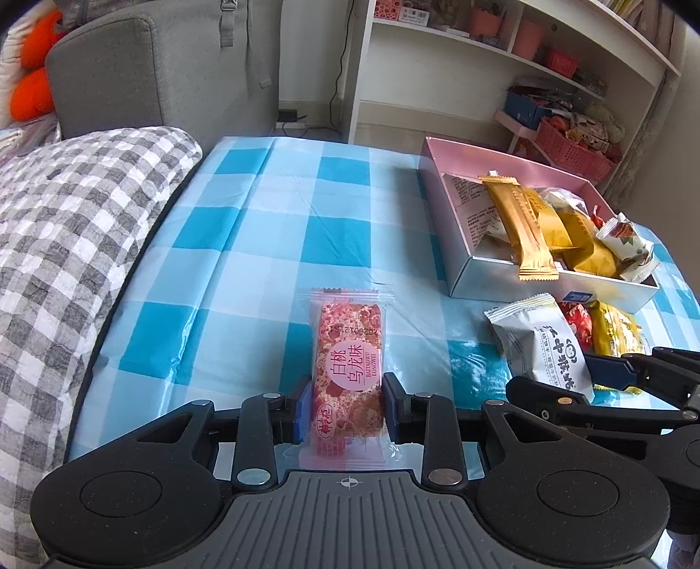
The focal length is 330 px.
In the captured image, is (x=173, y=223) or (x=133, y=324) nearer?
(x=133, y=324)

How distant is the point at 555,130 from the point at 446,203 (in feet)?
3.167

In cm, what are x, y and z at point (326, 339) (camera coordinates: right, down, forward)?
(-1.1, 1.7, 15.3)

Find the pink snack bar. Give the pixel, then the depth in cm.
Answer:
[348, 363], 14.6 cm

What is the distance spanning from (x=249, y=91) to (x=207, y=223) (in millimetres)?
512

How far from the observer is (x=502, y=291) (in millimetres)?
241

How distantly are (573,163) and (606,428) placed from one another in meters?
1.132

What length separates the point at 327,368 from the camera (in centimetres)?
14.4

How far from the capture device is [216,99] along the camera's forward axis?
419 mm

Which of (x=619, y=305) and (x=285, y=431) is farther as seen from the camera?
(x=619, y=305)

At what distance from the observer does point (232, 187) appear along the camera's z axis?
0.295m

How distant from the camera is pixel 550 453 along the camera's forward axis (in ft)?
0.199

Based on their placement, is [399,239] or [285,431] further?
[399,239]

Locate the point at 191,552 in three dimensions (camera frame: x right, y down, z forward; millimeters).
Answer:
(-26, 41, 38)

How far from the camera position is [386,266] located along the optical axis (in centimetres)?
25.9

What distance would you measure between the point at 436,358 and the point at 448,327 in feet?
0.097

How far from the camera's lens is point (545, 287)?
235 millimetres

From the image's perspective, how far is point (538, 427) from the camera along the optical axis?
0.075m
